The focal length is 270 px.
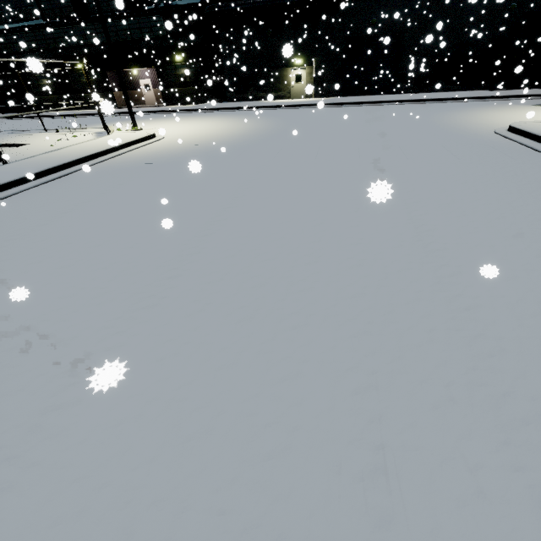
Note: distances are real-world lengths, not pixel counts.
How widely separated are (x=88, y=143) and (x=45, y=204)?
287 inches

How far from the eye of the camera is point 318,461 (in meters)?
1.97

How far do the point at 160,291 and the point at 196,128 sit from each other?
15454 mm

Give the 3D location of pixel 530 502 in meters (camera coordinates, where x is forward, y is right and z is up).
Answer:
(1.73, 1.66, -1.48)

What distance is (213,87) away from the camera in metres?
28.5

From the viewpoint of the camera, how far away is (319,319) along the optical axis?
10.2ft

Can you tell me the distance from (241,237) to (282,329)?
2272 millimetres

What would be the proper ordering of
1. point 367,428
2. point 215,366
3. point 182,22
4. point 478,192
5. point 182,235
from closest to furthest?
point 367,428 → point 215,366 → point 182,235 → point 478,192 → point 182,22

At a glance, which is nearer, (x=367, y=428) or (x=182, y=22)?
(x=367, y=428)

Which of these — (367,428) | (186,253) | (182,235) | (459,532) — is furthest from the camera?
(182,235)

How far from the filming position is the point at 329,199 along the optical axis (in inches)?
236

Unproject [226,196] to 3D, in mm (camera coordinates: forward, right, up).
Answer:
(6496, -1045, 1776)

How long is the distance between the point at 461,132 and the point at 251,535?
46.7 feet

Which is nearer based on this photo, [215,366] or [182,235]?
[215,366]

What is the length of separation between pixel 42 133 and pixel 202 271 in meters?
18.4

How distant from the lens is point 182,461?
6.64 ft

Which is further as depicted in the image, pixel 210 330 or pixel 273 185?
pixel 273 185

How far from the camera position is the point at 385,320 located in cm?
303

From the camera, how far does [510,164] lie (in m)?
7.32

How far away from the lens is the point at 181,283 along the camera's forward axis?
12.5 ft

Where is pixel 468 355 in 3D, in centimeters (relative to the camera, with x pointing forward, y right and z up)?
(262, 192, -82)

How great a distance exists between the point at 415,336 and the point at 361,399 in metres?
1.00

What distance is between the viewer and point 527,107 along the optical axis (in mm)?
15438
